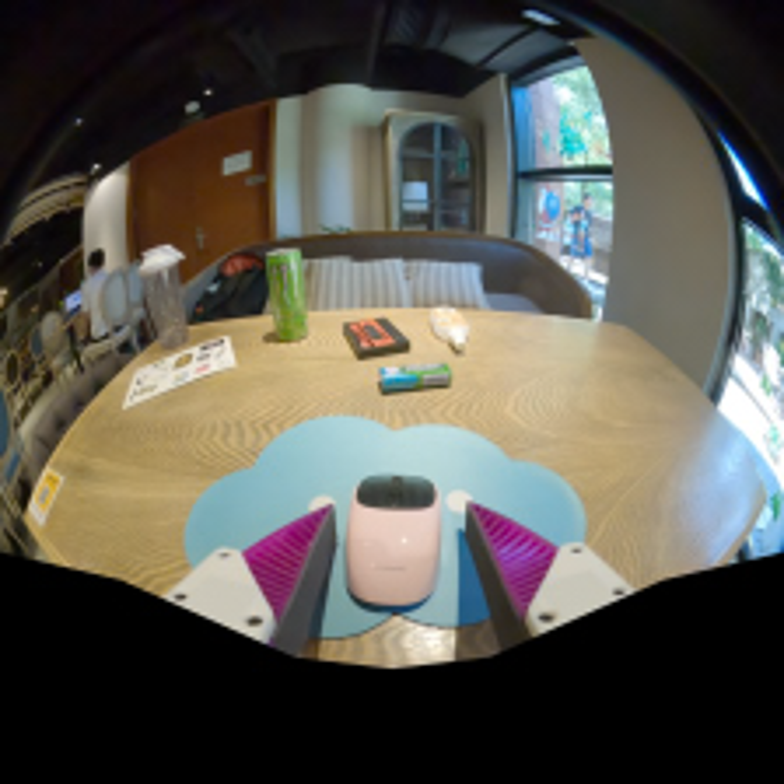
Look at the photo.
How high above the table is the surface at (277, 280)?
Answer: Its height is 0.107 m.
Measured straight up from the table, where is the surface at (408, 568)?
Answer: Its height is 0.037 m.
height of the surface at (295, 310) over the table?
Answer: It's 0.052 m up.
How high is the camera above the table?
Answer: It's 0.196 m up.
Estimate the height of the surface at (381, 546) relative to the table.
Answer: It's 0.043 m up.
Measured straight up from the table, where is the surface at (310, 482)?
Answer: It's 0.000 m up.
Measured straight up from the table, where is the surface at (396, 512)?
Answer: It's 0.042 m up.
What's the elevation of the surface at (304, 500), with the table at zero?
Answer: Its height is 0.000 m.
